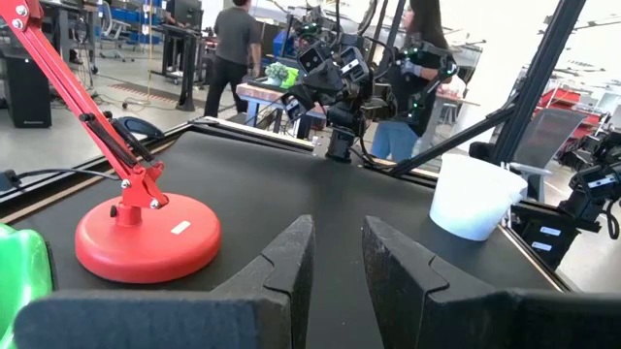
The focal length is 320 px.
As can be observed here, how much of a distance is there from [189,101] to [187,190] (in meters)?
4.439

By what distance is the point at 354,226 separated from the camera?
506 mm

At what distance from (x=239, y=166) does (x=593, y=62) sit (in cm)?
561.3

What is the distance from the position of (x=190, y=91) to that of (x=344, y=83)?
14.718 ft

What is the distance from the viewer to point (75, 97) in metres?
0.314

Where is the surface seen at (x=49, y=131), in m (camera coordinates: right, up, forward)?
(-2.335, 0.406, 2.761)

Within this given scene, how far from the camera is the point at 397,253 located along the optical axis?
0.075m

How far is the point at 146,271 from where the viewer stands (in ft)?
0.992

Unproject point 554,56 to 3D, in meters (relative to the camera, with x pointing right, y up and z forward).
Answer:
(0.499, 0.248, 0.641)

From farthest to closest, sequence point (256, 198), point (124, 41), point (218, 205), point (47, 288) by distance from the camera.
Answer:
point (124, 41) → point (256, 198) → point (218, 205) → point (47, 288)

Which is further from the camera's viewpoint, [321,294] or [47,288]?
[321,294]

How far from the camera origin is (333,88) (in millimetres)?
552

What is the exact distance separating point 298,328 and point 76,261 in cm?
34.1

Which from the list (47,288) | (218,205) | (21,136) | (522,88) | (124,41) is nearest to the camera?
(47,288)

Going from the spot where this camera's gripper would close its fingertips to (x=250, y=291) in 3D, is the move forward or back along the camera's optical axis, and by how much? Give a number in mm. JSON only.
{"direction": "back", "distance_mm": 51}

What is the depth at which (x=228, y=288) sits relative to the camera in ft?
0.197

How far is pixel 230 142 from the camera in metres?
0.748

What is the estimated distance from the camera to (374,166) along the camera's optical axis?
780mm

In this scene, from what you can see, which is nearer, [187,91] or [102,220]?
[102,220]

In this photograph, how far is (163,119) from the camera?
12.350 feet

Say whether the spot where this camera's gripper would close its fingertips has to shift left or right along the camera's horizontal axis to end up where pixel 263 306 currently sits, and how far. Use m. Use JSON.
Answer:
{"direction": "left", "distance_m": 0.016}

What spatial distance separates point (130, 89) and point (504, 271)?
5.284 m

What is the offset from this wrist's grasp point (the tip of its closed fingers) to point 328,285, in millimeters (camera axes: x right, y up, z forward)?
(8, -106, 252)

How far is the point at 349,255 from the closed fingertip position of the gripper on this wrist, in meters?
0.331

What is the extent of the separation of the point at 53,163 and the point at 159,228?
102.45 inches

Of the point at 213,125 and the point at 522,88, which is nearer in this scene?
the point at 522,88

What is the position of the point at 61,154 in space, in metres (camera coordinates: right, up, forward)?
(-1.971, 0.175, 2.440)
